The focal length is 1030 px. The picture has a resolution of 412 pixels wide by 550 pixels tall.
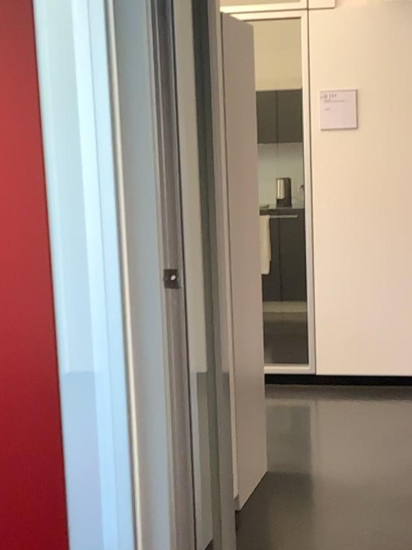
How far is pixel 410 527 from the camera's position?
3720 millimetres

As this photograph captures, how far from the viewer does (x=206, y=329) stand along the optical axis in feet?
10.4

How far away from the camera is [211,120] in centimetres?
330

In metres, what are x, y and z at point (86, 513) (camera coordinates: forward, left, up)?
(2.49, 0.29, -0.58)

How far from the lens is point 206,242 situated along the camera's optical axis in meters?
3.16

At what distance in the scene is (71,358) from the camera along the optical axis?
262 centimetres

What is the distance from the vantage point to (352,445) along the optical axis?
4.80 meters

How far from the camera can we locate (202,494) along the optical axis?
3134 millimetres

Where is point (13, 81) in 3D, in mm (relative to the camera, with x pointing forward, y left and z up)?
(2095, 380, 381)

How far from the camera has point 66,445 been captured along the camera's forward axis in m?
2.40

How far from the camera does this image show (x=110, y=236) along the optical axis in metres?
2.70
